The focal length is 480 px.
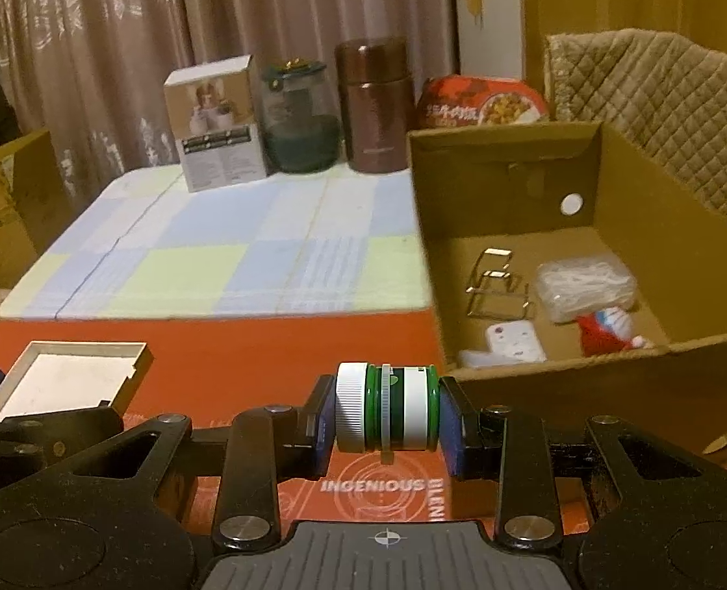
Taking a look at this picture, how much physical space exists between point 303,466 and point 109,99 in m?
1.878

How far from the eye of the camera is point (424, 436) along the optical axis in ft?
0.402

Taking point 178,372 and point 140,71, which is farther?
point 140,71

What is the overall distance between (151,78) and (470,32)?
1.101 meters

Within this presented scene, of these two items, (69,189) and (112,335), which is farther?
(69,189)

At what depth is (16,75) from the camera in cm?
145.9

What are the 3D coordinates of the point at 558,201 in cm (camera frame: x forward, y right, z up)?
(49.9, 21.4, 10.2)

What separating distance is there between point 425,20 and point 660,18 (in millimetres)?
920

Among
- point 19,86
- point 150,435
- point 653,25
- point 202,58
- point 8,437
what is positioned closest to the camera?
point 150,435

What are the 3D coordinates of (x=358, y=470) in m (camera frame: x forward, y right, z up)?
(0.315, -0.004, -0.119)

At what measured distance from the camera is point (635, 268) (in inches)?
16.43

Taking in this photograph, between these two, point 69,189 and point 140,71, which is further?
point 69,189

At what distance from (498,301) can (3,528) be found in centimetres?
42.4

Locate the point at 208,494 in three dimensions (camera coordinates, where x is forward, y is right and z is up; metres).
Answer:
(0.286, -0.101, -0.130)

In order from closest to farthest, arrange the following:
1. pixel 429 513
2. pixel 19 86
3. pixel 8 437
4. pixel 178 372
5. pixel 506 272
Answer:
pixel 8 437, pixel 429 513, pixel 178 372, pixel 506 272, pixel 19 86

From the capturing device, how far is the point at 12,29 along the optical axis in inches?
52.85

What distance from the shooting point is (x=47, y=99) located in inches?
59.32

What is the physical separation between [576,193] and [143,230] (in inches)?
22.55

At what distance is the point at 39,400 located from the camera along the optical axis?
196mm

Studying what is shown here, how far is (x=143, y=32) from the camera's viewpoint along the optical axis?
1384 mm

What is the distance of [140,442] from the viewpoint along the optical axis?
81 millimetres

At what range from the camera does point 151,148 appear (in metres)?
1.651
